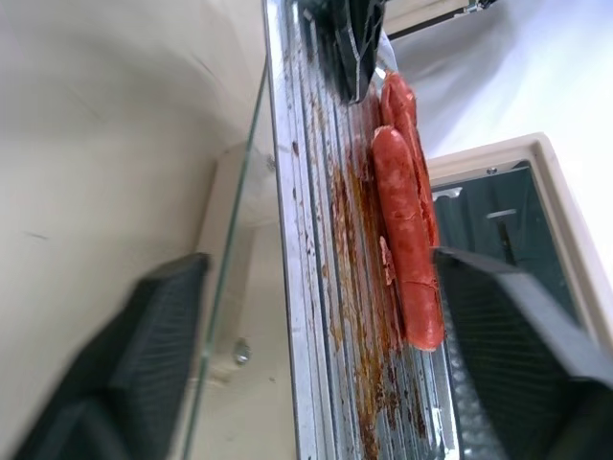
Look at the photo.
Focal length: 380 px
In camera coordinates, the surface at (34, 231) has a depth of 13.6 centimeters.
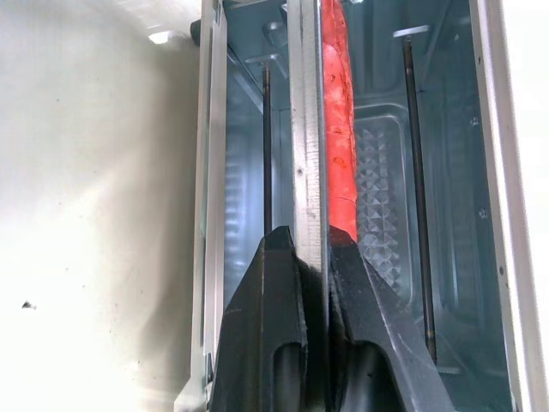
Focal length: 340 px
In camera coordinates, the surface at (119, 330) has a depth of 20.2 centimeters.
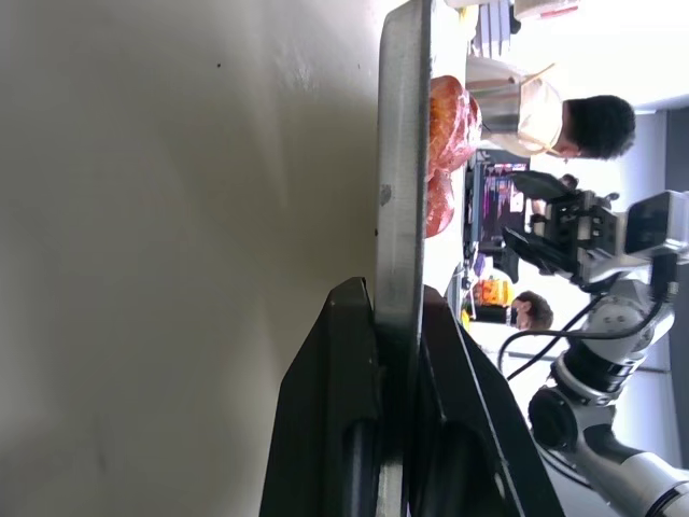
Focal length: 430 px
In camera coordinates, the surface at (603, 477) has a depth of 39.4 centimeters.
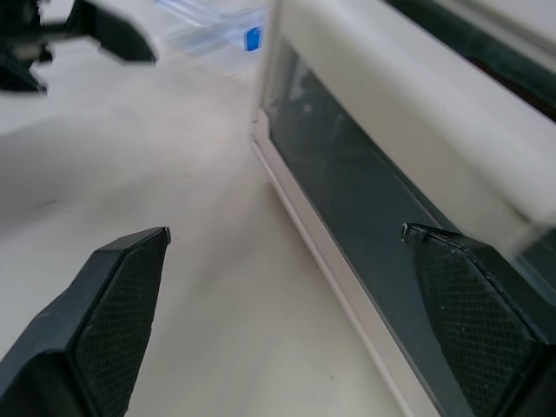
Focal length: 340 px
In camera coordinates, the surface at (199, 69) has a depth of 35.3 centimeters.
